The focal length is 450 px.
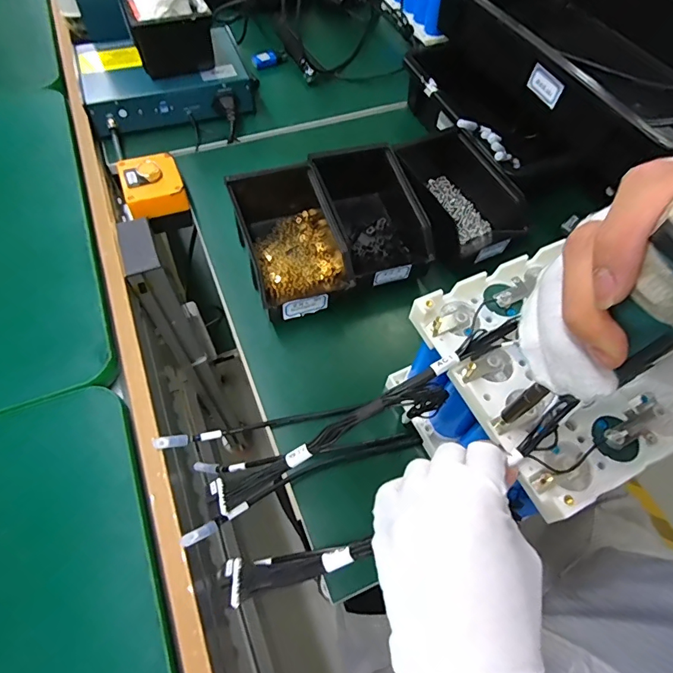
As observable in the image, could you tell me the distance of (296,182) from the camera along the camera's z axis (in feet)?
2.00

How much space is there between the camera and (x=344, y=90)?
2.369 ft

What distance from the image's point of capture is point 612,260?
0.519 ft

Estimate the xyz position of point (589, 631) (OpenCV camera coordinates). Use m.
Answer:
(0.202, 0.235, 0.356)

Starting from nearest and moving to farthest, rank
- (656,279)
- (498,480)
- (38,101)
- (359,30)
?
1. (656,279)
2. (498,480)
3. (38,101)
4. (359,30)

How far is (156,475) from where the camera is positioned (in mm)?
390

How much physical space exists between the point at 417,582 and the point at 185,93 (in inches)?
26.56

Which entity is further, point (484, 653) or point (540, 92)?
point (540, 92)

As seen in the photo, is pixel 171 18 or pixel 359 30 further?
pixel 359 30

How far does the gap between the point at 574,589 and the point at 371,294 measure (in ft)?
1.17

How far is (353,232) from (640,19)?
564mm

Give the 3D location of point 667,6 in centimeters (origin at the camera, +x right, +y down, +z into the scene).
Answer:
(47.3, -47.2, 63.7)

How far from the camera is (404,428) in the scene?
44.9 centimetres

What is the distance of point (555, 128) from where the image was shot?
59.1 cm

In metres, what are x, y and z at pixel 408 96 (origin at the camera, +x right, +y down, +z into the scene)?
(0.114, -0.384, 0.712)

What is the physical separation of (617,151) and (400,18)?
479 millimetres

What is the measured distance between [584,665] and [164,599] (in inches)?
12.86

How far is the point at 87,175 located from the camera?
1.831 ft

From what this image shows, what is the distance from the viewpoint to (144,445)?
0.40 meters

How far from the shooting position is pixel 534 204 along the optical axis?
0.56 metres

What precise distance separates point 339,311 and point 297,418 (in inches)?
5.34

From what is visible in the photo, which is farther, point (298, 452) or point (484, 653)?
point (298, 452)

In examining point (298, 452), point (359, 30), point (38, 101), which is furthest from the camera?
point (359, 30)
